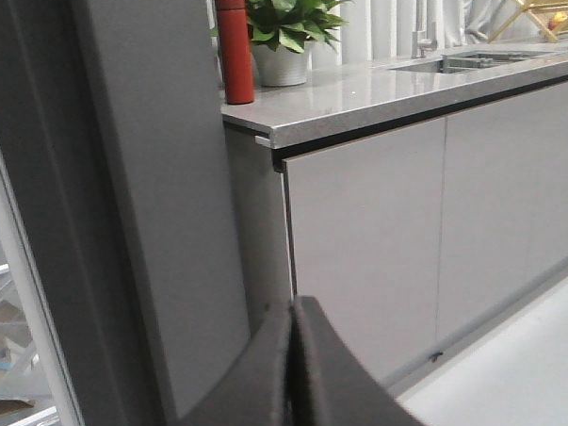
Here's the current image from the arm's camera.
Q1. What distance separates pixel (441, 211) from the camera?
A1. 119.3 centimeters

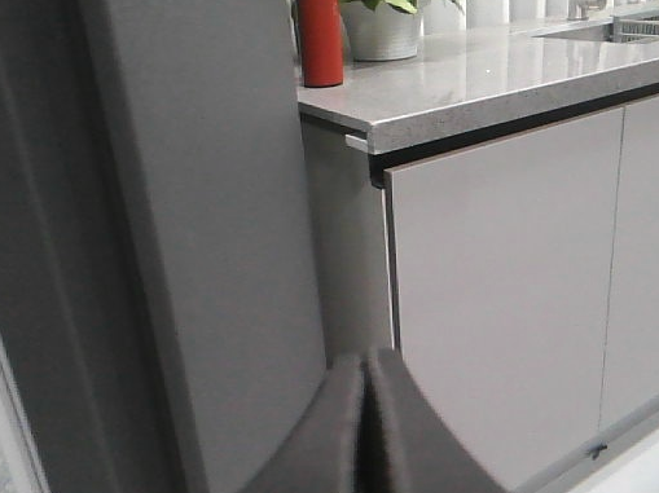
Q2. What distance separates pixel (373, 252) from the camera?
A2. 88.9 centimeters

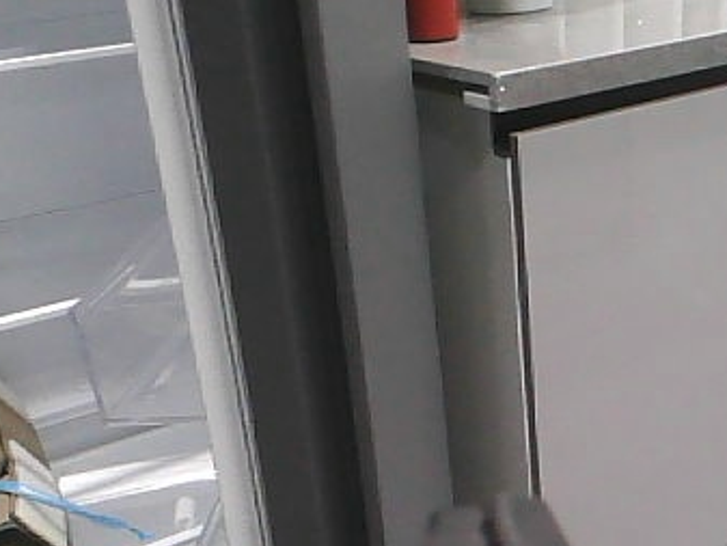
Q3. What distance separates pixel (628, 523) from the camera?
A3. 137.2 centimeters

